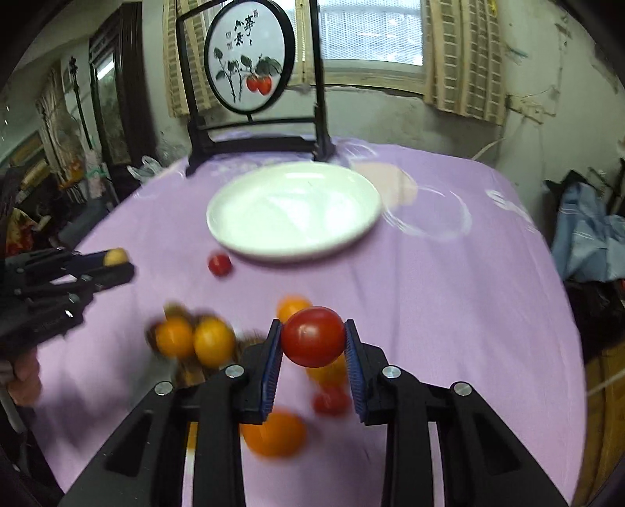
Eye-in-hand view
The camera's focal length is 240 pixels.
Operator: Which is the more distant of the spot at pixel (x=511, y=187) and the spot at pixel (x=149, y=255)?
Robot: the spot at pixel (x=511, y=187)
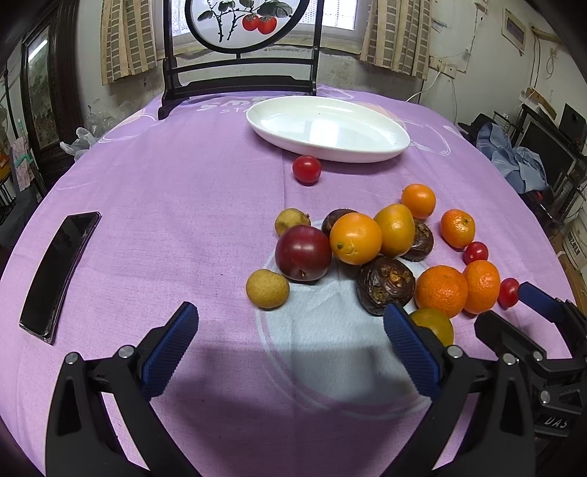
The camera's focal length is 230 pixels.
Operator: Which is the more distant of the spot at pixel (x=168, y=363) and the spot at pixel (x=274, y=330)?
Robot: the spot at pixel (x=274, y=330)
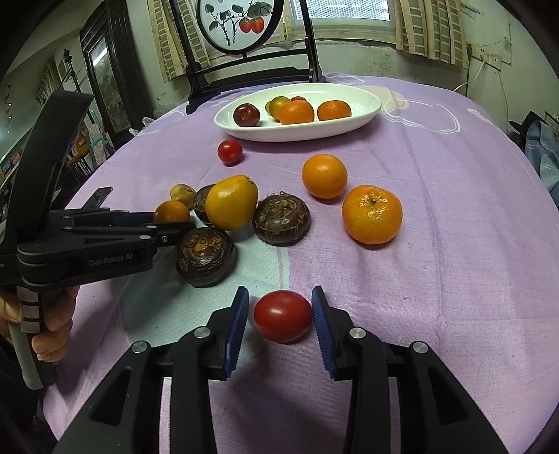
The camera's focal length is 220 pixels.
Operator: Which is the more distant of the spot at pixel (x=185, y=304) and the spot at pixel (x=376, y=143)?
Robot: the spot at pixel (x=376, y=143)
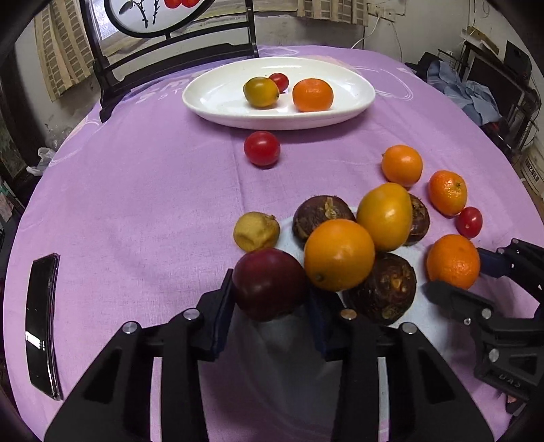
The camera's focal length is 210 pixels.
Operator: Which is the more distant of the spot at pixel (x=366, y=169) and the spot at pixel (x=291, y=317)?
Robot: the spot at pixel (x=366, y=169)
